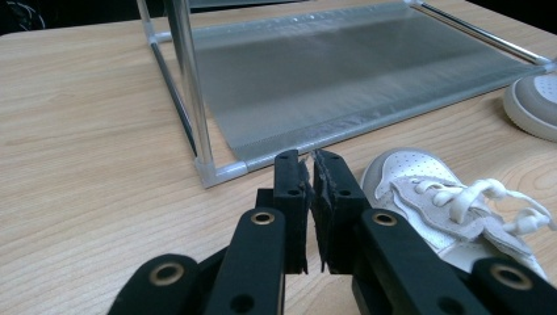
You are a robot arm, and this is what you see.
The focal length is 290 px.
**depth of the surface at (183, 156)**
It's 0.239 m away.

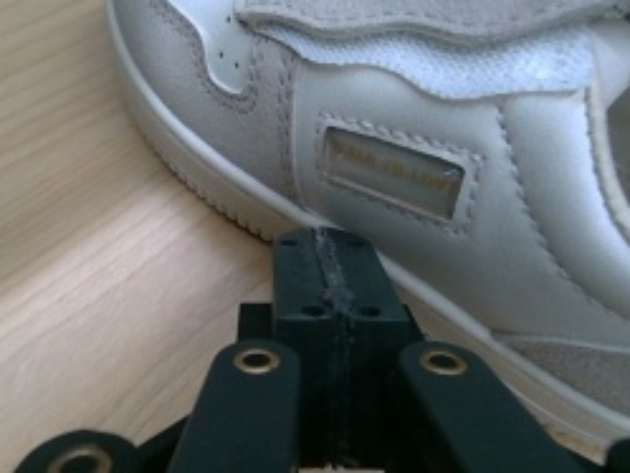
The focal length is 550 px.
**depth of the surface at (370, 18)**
It's 0.099 m away.

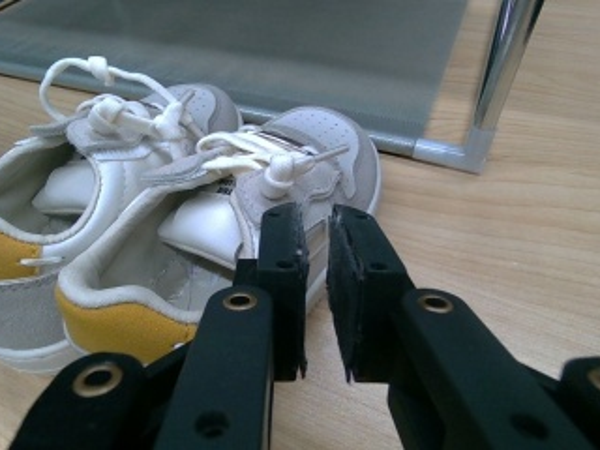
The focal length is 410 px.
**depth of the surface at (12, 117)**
It's 0.269 m away.

